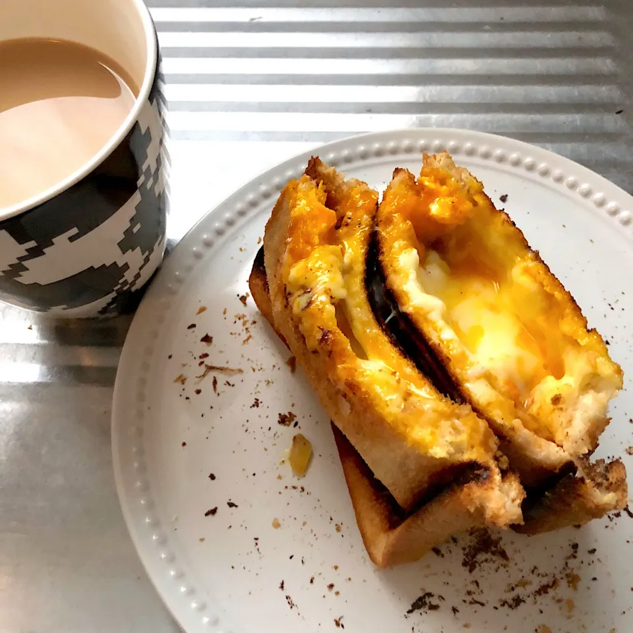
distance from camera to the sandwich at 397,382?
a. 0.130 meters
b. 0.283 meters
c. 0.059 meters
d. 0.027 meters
b
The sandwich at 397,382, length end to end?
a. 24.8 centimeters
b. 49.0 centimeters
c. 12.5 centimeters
c
